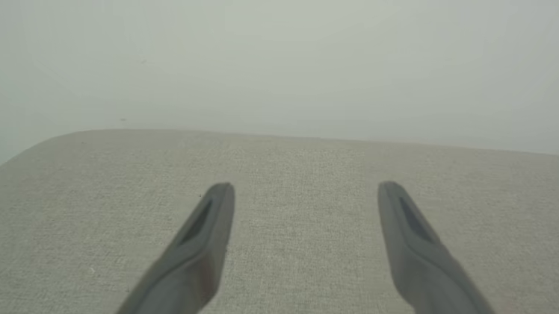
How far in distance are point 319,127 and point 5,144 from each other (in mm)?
610

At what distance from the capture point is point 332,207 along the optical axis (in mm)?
336

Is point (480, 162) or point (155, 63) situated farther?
point (155, 63)

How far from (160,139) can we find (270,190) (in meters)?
0.19

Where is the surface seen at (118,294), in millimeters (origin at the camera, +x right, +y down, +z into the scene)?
(-108, 93, 257)

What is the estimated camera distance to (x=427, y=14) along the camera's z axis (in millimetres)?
544

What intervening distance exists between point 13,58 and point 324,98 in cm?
53.3

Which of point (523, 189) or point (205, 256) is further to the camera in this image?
point (523, 189)

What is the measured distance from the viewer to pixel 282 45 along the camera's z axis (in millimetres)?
596

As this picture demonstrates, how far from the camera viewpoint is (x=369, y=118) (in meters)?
0.64

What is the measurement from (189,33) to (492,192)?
0.49 meters

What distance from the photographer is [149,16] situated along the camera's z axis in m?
0.60

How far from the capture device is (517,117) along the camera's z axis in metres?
0.60

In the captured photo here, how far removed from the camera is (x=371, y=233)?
0.999ft

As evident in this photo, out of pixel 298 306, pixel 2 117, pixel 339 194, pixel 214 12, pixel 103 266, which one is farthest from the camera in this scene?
pixel 2 117

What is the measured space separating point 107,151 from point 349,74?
37.2 cm

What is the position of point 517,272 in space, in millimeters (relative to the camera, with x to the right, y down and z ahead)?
(181, 89, 262)

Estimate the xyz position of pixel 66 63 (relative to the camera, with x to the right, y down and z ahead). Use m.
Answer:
(-0.358, -0.159, 0.659)

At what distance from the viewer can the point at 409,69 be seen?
1.928ft

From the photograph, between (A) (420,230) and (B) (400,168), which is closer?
(A) (420,230)

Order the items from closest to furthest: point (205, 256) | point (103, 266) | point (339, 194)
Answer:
point (205, 256) → point (103, 266) → point (339, 194)

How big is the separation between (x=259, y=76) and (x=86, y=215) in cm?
36.8

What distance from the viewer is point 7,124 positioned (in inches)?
29.05
